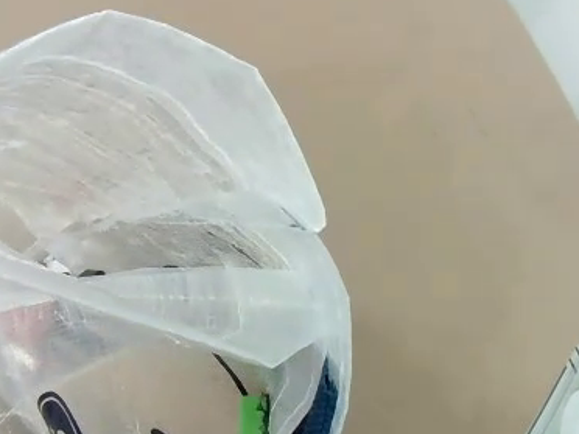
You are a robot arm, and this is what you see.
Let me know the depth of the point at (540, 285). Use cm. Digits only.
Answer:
56.2
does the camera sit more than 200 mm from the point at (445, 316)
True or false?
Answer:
True
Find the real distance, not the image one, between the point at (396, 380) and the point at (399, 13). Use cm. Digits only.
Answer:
37.1
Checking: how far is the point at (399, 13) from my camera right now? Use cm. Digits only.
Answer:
55.9
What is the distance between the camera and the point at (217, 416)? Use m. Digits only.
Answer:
0.344
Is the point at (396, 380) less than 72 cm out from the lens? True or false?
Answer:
True
